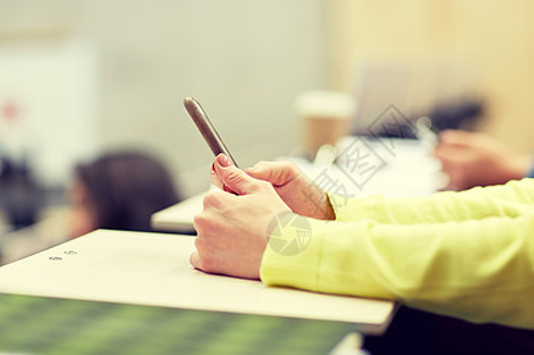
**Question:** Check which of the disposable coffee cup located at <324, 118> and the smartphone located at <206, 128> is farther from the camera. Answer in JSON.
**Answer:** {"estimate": "disposable coffee cup"}

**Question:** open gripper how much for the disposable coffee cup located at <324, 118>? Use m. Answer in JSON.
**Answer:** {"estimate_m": 0.11}

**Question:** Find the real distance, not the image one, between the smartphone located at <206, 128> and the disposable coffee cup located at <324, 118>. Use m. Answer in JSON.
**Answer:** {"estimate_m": 1.01}

